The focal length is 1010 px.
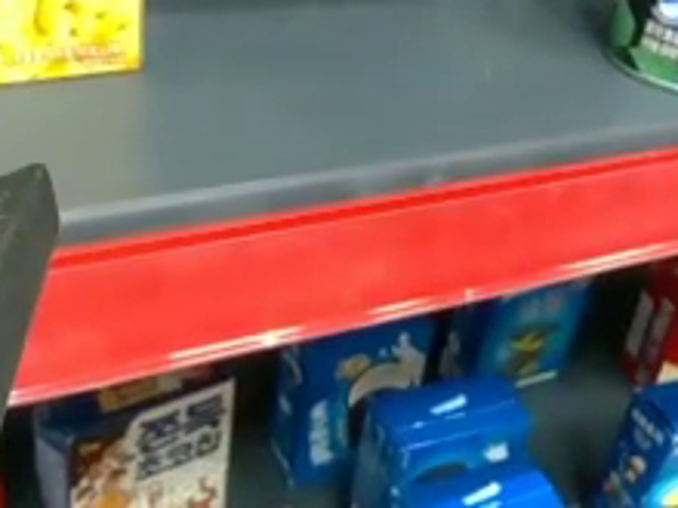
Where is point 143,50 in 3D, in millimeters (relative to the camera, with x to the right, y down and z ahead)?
(-68, -70, 348)

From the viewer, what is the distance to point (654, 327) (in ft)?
2.69

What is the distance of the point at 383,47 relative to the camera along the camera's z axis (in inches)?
14.74

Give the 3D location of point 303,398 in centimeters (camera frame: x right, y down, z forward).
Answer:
(-2.5, 9.9, 68.4)

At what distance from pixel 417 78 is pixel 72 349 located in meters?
0.16

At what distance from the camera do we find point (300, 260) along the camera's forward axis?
287 mm

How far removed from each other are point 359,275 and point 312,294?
0.01m

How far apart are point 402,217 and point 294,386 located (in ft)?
1.34

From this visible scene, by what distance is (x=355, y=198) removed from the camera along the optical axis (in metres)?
0.29

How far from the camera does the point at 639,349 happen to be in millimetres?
838

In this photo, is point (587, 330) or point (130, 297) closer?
point (130, 297)

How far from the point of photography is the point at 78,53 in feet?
1.05

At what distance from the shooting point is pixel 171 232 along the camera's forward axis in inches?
10.55

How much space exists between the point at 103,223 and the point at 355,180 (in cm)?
7.5

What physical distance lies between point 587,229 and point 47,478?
367 millimetres

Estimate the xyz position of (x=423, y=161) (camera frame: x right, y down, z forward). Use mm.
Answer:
(25, -28, 305)

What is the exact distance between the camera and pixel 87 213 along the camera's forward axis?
262 mm

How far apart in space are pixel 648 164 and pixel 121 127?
0.17 meters

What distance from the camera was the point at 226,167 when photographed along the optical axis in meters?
0.29
